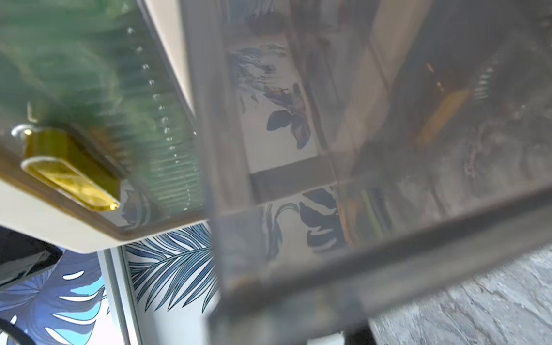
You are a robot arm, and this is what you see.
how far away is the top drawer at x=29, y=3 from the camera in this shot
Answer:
8.2 centimeters
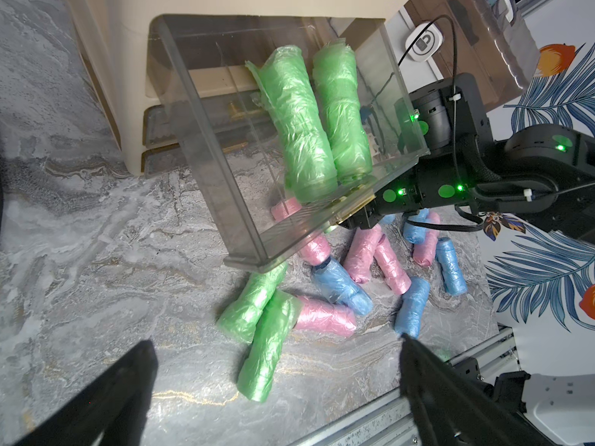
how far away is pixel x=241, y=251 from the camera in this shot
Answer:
14.7 centimeters
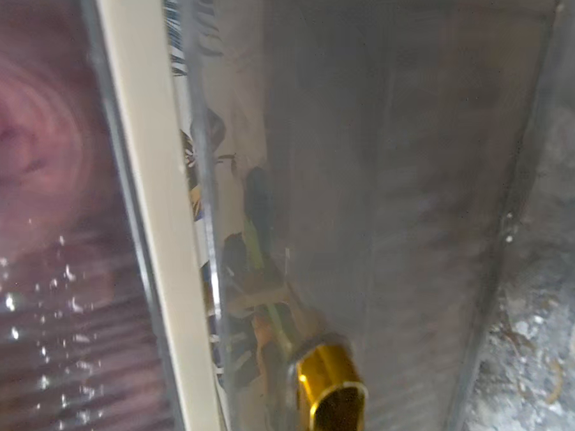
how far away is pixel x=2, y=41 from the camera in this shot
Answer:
6.1 centimeters
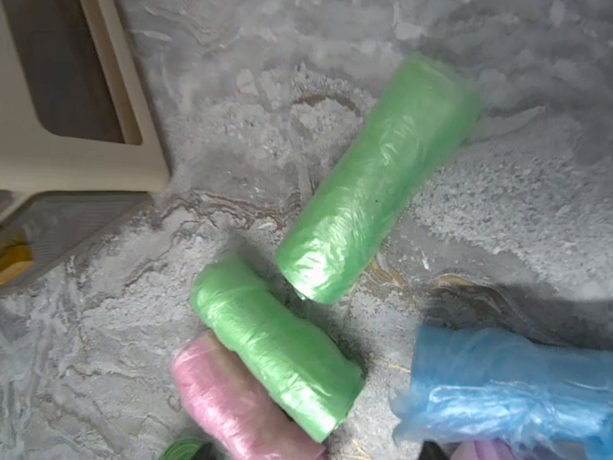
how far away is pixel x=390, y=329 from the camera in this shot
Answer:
18.8 centimeters
